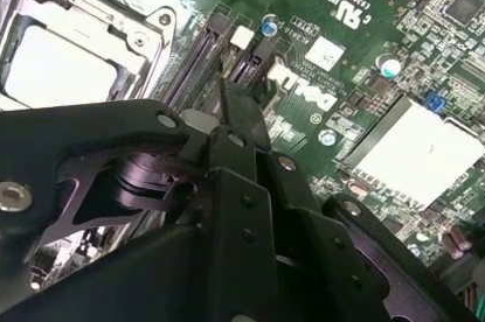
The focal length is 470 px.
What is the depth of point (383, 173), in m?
0.22
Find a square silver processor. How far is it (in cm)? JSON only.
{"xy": [416, 152], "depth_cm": 21.0}
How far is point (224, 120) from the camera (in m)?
0.14
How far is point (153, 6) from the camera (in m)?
0.20
